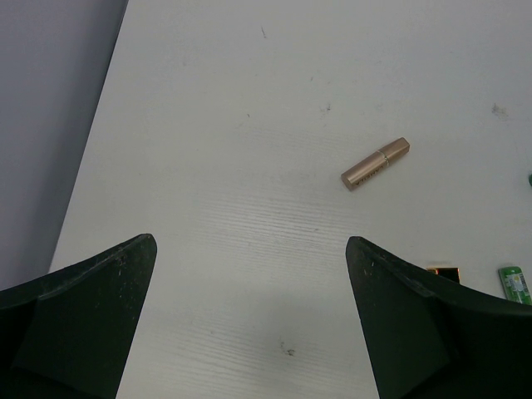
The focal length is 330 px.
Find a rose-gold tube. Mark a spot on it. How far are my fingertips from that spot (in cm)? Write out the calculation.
Where the fingertips would meet: at (250, 241), depth ≈ 14.9 cm
Rose-gold tube: at (391, 153), depth ≈ 35.0 cm
Forward = object depth - fingertip depth = 35.0 - 14.9 = 20.1 cm
Right of the fingertips ≈ 14.4 cm
Down from the fingertips ≈ -7.3 cm
Total distance = √(forward² + right² + down²) = √(20.1² + 14.4² + (-7.3)²) = 25.8 cm
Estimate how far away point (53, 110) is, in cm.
38.3
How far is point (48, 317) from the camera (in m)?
0.076
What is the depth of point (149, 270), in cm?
14.4
